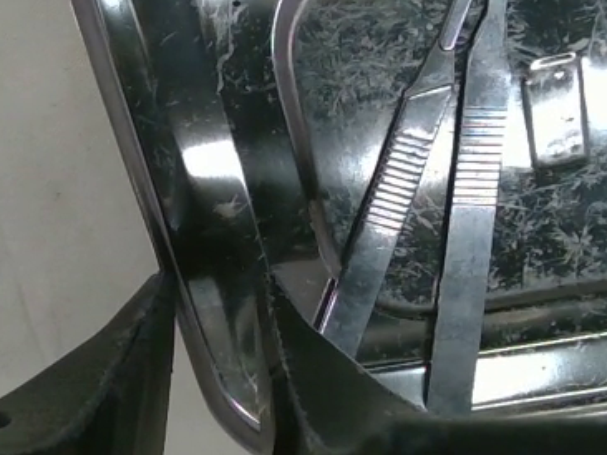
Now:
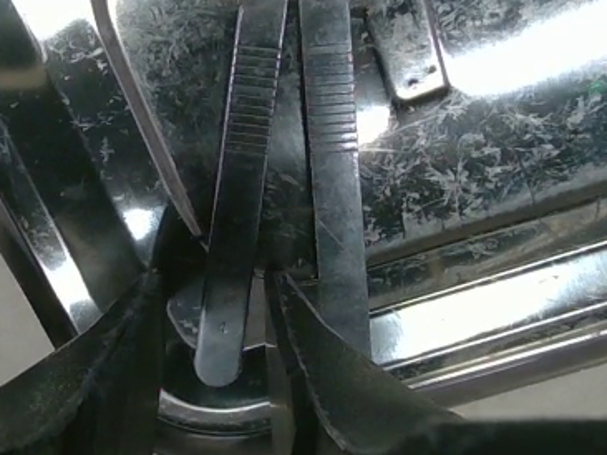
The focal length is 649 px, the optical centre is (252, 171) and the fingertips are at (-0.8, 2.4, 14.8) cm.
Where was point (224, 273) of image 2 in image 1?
[348, 300]
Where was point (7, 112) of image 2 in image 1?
[180, 130]
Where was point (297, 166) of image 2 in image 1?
[436, 211]
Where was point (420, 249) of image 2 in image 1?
[534, 301]
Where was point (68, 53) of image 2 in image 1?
[243, 84]
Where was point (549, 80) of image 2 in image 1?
out of view
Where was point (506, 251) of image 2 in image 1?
out of view
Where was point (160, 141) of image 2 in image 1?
[312, 174]
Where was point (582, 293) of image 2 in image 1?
out of view
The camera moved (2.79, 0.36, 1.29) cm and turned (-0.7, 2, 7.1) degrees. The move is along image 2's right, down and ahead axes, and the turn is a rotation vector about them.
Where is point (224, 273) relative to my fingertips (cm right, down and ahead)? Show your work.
In image 1: (348, 300)
Lens distortion: small
Corrected for the turn = (348, 300) rotated by (0.7, -2, -7.1) degrees = (339, 280)
Parallax in x = 339 - 224 = 115 px
Pixels from centre = 339 - 252 = 87 px
Depth = (focal length * move right - pixels from centre * move ahead) / parallax = (649 * 2.79 - 87 * 1.29) / 115 = (1810.71 - 112.23) / 115 = 1698.48 / 115 = 14.8 cm
Right of the camera = (x - centre x) * depth / focal length = (224 - 252) * 14.8 / 649 = -0.6 cm
Down from the camera = (y - centre y) * depth / focal length = (273 - 171) * 14.8 / 649 = 2.3 cm
From the fingertips = (right, down, depth) - fingertips = (-0.6, 2.3, 14.8) - (-0.8, 2.4, 14.8) = (0.2, -0.1, 0.0) cm
Between the fingers? yes
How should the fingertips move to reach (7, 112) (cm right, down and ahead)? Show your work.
In image 1: (180, 130)
Lens distortion: small
Corrected for the turn = (180, 130) rotated by (0.7, -2, -7.1) degrees = (152, 133)
Parallax in x = 152 - 7 = 145 px
Pixels from centre = 152 - 252 = -100 px
Depth = (focal length * move right - pixels from centre * move ahead) / parallax = (649 * 2.79 - (-100) * 1.29) / 145 = (1810.71 - (-129)) / 145 = 1939.71 / 145 = 13.4 cm
Right of the camera = (x - centre x) * depth / focal length = (7 - 252) * 13.4 / 649 = -5.1 cm
Down from the camera = (y - centre y) * depth / focal length = (112 - 171) * 13.4 / 649 = -1.2 cm
From the fingertips = (right, down, depth) - fingertips = (-5.1, -1.2, 13.4) - (-0.8, 2.4, 14.8) = (-4.3, -3.6, -1.4) cm
Between the fingers? no
